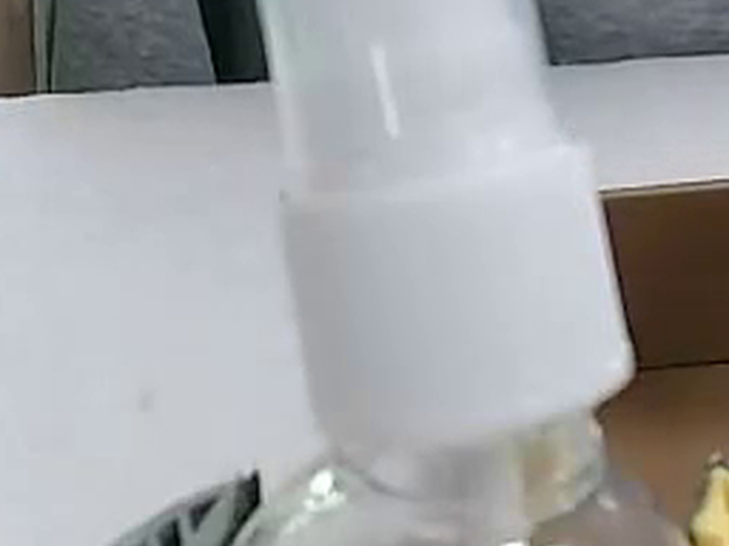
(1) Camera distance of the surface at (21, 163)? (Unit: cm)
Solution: 42.4 cm
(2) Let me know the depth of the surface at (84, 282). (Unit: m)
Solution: 0.366 m
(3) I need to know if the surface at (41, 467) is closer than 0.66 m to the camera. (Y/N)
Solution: Y
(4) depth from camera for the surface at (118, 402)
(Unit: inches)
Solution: 12.7 in
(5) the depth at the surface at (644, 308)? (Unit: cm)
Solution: 30.0 cm
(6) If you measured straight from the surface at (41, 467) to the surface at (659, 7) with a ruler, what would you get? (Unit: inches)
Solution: 10.4 in
